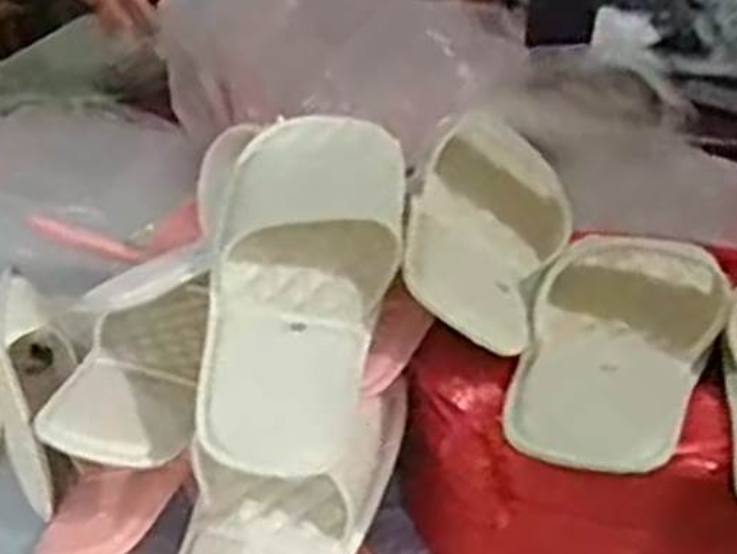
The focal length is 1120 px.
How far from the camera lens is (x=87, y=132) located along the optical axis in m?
1.456

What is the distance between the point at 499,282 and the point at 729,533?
182 mm

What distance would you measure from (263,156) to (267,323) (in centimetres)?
13.0

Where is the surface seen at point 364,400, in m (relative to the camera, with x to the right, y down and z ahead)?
(-0.003, 0.068, 0.621)

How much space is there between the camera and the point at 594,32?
1922mm

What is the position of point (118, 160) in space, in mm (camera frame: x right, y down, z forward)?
(-329, -153, 1466)

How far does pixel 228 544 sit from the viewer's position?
2.007 ft

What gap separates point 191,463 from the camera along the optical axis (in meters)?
0.629

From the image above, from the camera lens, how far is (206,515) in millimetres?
623

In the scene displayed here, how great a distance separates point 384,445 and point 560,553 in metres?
0.116

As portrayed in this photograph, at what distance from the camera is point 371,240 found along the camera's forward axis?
0.624 m

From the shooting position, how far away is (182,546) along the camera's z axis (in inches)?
24.10

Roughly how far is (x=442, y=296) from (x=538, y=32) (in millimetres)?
1426

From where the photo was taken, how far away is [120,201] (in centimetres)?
149.5

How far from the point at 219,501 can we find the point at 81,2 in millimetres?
1053

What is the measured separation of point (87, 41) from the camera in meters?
1.494

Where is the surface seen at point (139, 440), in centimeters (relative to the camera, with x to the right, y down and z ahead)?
(-12.5, 8.9, 59.8)
